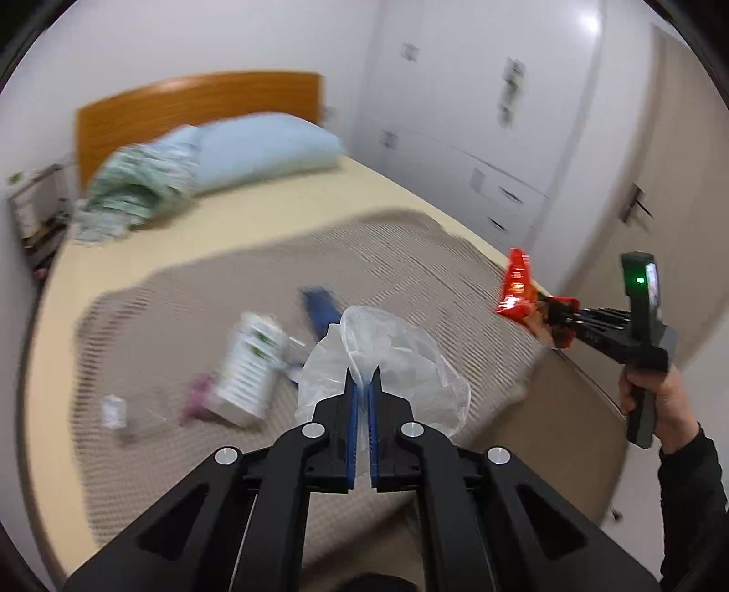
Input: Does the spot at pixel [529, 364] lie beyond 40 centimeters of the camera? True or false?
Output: true
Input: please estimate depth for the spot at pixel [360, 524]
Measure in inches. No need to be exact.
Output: Estimated at 13 inches.
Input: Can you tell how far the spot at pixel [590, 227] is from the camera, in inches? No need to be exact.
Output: 42 inches or so.
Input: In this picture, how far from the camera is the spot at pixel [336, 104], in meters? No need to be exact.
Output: Roughly 1.81 meters.
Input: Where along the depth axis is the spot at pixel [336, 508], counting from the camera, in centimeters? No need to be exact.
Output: Close to 36 centimeters.
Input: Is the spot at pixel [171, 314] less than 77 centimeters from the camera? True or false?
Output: true
